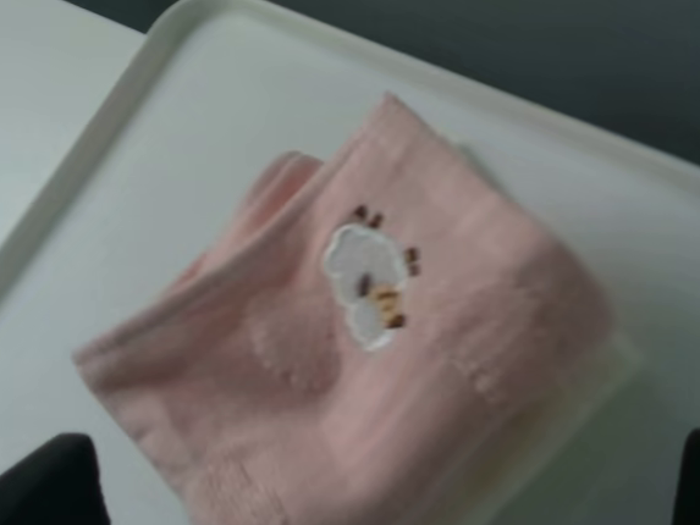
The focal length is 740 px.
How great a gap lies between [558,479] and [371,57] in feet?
0.671

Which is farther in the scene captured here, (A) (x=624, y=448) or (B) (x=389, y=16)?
(B) (x=389, y=16)

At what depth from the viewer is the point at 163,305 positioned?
0.237 meters

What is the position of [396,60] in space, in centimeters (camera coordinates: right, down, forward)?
(2.2, -9.5, 35.1)

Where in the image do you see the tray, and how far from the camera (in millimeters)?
(215, 103), 362 millimeters

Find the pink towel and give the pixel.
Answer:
(376,372)

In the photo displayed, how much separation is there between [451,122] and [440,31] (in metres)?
0.070

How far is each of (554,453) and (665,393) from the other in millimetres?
44

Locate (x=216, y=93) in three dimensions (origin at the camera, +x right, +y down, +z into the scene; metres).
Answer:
(-0.064, -0.082, 0.364)

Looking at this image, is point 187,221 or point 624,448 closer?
point 624,448

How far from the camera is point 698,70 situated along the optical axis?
301mm

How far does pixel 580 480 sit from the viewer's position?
0.863ft

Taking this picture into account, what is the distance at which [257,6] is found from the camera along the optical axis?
37.9 cm

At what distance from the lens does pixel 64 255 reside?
365 millimetres

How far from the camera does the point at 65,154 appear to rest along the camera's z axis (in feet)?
1.271

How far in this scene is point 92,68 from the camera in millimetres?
404

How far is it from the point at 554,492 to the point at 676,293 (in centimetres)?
8.4

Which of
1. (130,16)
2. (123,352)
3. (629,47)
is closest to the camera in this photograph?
(123,352)

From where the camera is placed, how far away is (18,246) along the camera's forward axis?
0.375 meters
